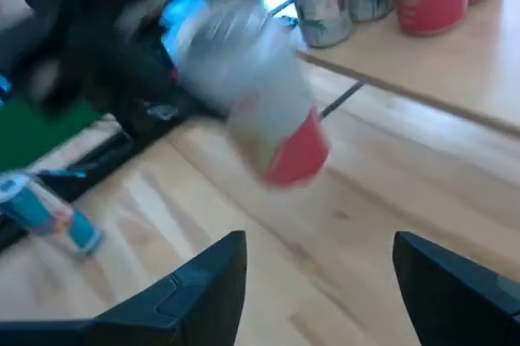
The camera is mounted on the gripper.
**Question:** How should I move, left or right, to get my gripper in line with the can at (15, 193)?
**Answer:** Left, as far as I can tell.

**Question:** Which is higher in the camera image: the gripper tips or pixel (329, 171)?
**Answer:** In the camera image, pixel (329, 171) appears higher than the gripper tips.

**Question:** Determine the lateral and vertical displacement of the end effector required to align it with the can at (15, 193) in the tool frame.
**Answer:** It's 326 mm left and 82 mm down.

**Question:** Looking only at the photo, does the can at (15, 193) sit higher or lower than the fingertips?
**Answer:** In the photo, the can at (15, 193) appears higher than the fingertips.

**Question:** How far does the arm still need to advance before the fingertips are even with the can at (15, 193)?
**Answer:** Roughly 266 mm ahead of the tips.

